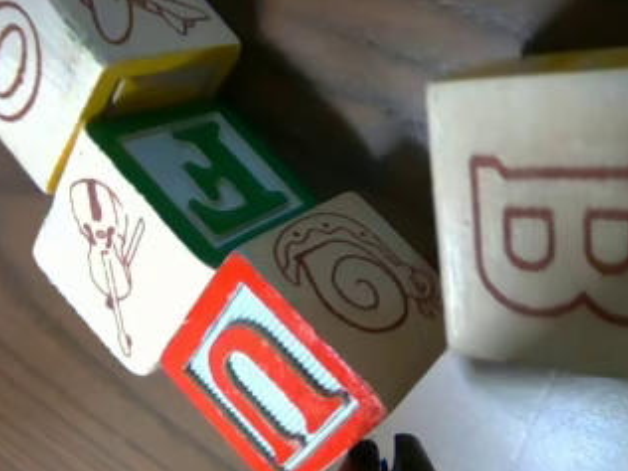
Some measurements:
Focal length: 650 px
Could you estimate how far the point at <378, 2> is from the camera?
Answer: Roughly 0.094 metres.
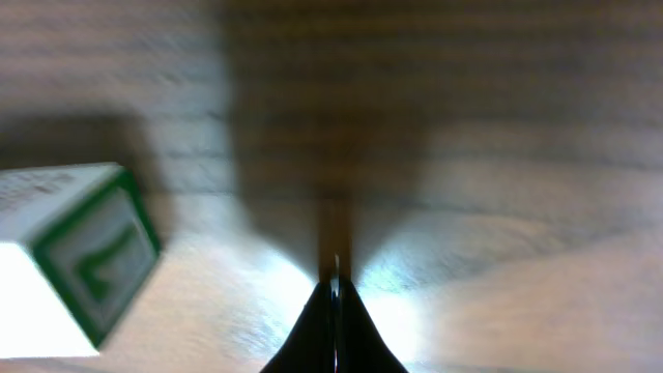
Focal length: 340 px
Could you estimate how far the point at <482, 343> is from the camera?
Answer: Roughly 0.105 metres.
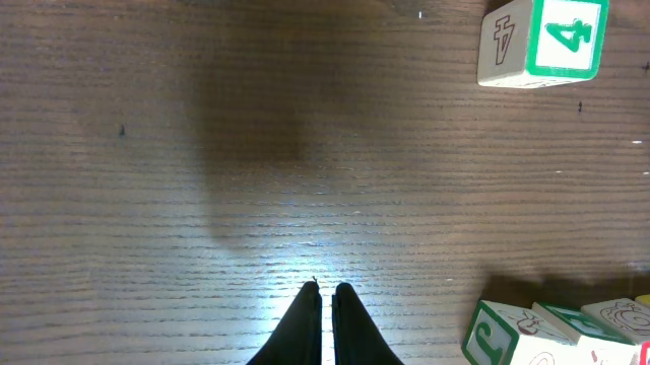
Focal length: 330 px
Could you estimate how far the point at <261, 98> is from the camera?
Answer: Roughly 0.134 metres.
